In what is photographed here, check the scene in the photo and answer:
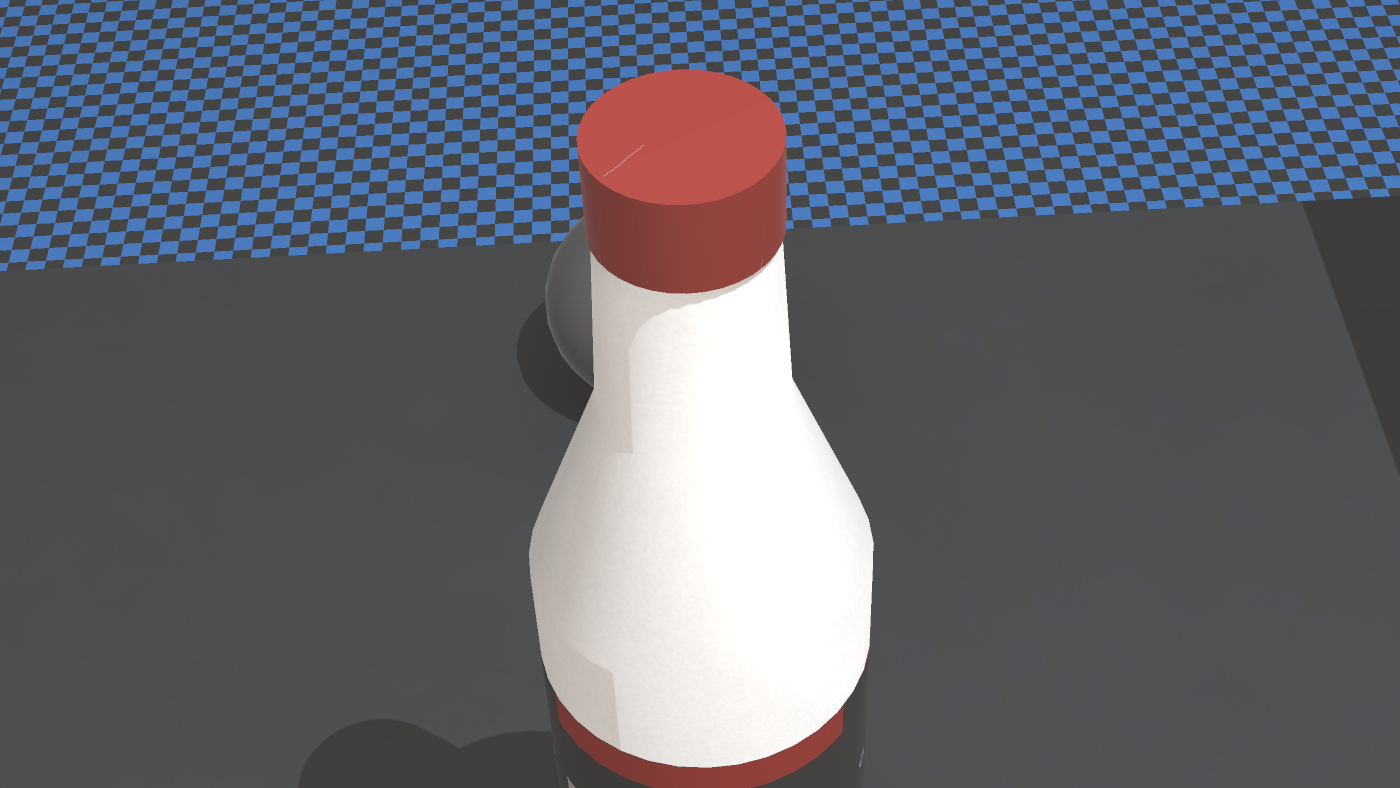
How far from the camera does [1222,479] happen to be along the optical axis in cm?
56.4

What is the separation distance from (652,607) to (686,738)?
0.097 ft

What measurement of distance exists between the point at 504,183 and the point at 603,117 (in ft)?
4.860

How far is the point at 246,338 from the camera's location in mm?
611

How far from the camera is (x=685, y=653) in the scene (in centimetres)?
35.3

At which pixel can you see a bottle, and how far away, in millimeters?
[698,475], 337 millimeters

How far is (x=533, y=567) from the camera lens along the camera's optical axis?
372 millimetres

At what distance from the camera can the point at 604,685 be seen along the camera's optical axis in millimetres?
363

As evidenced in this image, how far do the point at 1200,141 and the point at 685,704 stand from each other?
151.2cm

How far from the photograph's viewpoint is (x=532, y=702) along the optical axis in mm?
523

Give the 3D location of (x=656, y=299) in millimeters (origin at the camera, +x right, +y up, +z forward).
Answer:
(-6, 14, 313)

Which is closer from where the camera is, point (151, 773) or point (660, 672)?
point (660, 672)

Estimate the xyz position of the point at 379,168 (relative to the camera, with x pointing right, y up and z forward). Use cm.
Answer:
(-26.7, 18.8, 179.8)

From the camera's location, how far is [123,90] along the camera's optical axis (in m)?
1.879

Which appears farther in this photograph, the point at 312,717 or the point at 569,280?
the point at 569,280

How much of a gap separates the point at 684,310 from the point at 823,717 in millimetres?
95

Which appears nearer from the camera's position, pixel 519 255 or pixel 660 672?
pixel 660 672

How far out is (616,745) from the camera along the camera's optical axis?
0.375 metres
